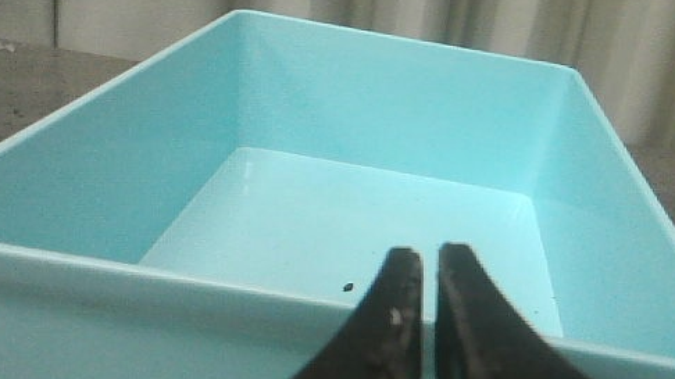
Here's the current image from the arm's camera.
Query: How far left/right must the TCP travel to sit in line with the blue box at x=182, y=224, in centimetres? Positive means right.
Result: -13.5
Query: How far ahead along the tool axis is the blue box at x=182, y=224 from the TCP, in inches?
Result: 9.8
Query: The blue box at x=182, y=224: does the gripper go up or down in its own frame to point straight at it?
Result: down
